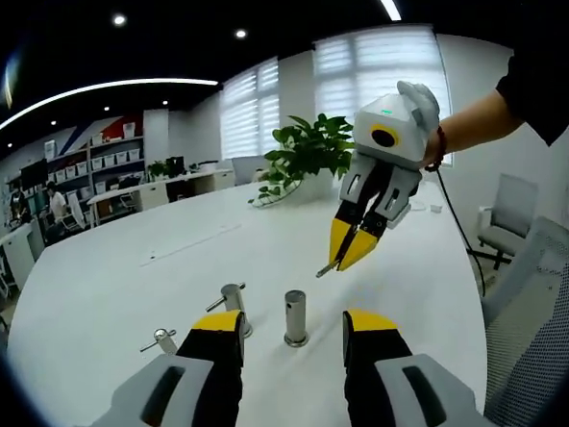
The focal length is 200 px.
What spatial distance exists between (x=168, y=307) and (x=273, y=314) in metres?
0.154

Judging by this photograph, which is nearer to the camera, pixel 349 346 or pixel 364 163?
pixel 349 346

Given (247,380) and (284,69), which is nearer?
(247,380)

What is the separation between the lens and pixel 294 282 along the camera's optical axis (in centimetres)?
30.1

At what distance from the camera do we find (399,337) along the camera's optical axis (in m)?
0.067

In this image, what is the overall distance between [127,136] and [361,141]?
5570 millimetres

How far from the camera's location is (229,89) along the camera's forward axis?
3.887 metres

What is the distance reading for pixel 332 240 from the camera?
20.1 cm

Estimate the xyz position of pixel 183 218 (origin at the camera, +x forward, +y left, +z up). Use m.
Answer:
(0.656, 0.358, -0.015)

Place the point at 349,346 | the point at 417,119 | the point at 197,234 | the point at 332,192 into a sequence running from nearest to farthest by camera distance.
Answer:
the point at 349,346 → the point at 417,119 → the point at 197,234 → the point at 332,192

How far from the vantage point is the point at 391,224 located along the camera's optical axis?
0.179 meters

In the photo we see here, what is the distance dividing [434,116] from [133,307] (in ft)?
1.440

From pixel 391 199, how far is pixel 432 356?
18.0cm

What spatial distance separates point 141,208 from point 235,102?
9.465ft

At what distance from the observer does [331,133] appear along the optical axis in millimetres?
782

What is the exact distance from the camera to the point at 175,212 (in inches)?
29.86

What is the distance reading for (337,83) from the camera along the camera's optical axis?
2.304 m

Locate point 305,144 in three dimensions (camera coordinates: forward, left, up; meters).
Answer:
(0.758, -0.079, 0.267)

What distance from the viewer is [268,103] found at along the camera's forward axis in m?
3.267

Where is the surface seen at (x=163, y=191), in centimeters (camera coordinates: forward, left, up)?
(250.9, 170.3, 32.3)

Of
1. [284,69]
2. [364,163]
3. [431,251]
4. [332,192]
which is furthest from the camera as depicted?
[284,69]

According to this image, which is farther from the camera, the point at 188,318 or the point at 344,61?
the point at 344,61

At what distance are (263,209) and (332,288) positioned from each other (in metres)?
0.479
